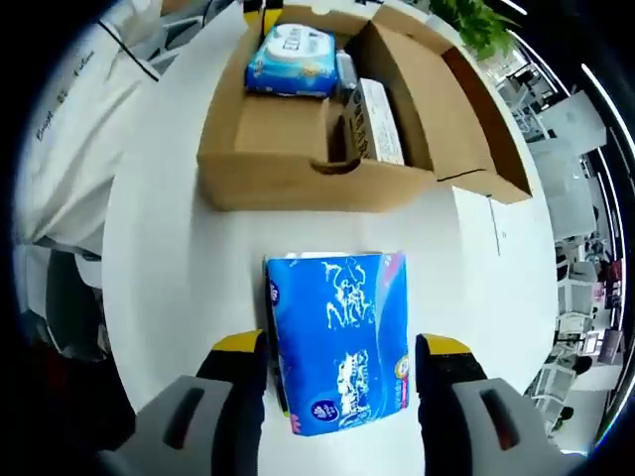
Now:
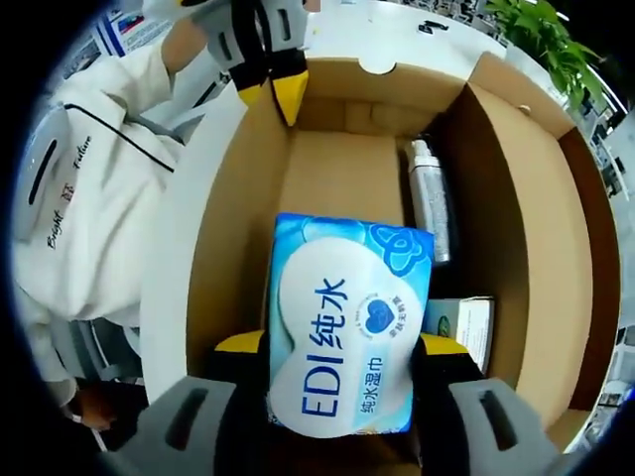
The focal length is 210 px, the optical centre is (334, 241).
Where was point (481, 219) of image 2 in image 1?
[374, 66]
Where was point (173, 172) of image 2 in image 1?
[162, 74]
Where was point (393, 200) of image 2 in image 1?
hidden
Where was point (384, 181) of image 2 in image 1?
hidden
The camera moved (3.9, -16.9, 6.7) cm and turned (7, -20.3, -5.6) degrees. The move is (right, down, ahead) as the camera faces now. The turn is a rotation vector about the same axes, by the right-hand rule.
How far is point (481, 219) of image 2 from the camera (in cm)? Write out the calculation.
Match in image 1: (374, 66)
Lens distortion: too large to triangulate
Estimated depth ≈ 10.9 cm
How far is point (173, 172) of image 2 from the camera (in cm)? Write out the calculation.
Match in image 1: (162, 74)
Lens distortion: too large to triangulate
Estimated depth ≈ 20.1 cm
